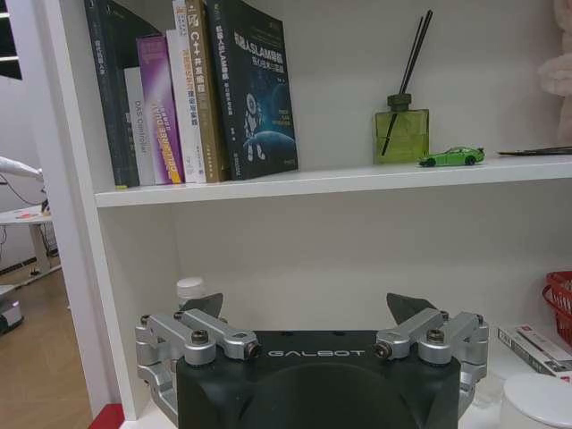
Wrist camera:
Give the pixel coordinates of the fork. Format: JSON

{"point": null}

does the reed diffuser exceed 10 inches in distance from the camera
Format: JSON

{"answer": true}

